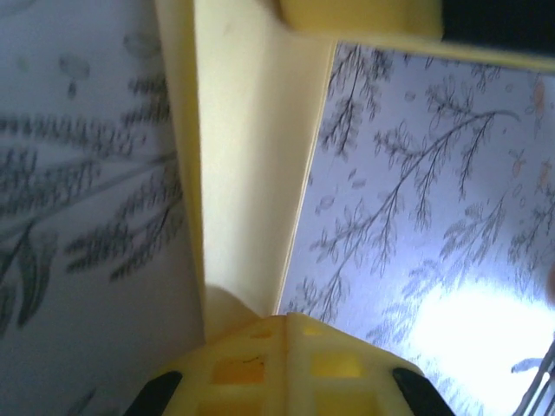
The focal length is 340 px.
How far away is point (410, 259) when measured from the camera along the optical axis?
128mm

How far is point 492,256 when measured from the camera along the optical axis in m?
0.170

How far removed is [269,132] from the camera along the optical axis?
0.273 ft

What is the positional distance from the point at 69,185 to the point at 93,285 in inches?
0.79

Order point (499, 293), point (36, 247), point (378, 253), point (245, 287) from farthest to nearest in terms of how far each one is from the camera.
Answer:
1. point (499, 293)
2. point (378, 253)
3. point (245, 287)
4. point (36, 247)

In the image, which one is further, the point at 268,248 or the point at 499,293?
the point at 499,293

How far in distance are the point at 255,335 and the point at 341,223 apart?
4.3 centimetres

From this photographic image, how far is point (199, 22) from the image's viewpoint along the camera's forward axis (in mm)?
70

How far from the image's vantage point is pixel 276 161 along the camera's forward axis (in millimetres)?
86

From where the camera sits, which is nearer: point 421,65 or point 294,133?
point 294,133

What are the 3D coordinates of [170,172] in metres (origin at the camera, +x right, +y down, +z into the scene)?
(-0.024, -0.008, 0.072)

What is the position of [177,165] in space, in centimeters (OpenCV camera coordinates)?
(-2.2, -0.9, 7.3)

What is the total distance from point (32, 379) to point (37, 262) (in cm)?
2.2

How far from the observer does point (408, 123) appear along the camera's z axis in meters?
0.116

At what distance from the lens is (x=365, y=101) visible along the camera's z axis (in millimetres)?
103

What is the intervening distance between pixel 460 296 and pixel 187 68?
15.0 centimetres

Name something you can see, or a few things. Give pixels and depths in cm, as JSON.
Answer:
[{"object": "sheet", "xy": [247, 157], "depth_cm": 8.1}]

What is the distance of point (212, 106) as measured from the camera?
74mm
